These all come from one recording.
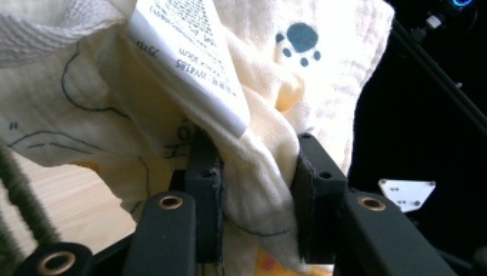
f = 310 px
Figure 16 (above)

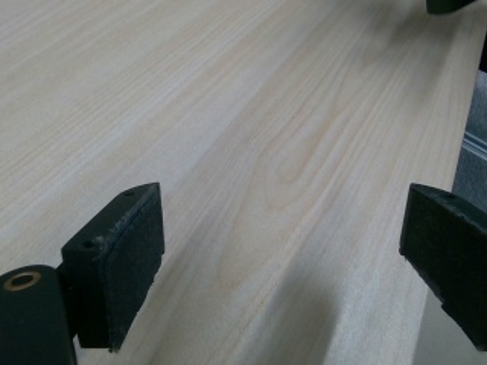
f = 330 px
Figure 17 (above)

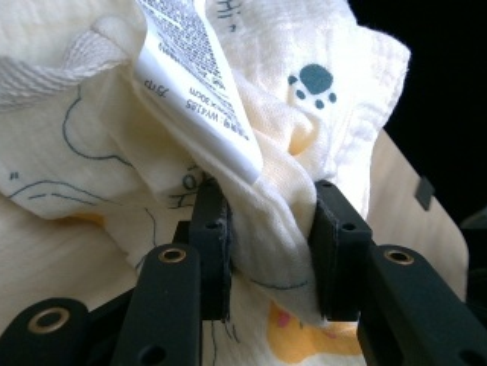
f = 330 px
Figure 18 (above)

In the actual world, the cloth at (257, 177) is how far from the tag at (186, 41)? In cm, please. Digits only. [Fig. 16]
4.2
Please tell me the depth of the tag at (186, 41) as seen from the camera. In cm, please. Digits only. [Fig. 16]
8.2
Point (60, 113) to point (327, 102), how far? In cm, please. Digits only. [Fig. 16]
9.2
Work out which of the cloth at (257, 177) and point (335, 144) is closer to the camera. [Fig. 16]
cloth at (257, 177)
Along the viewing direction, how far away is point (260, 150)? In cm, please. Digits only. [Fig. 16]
8.6
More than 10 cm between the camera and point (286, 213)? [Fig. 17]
yes
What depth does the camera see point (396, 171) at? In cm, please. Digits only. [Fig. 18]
35.3
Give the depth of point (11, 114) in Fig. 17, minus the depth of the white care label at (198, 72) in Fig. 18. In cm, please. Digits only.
5.1
